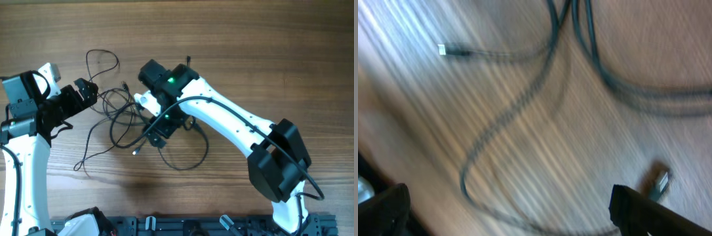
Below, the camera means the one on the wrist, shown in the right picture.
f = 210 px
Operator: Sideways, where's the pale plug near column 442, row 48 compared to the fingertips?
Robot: Left by 6.2 centimeters
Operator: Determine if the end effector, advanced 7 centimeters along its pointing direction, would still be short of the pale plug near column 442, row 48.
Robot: Yes
